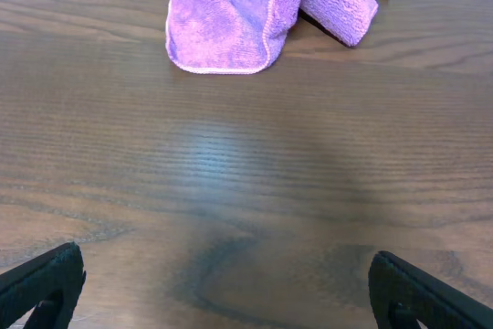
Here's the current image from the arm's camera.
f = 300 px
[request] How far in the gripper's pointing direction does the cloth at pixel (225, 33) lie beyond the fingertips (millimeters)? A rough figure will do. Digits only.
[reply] 224
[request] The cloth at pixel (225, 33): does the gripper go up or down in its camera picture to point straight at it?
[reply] up
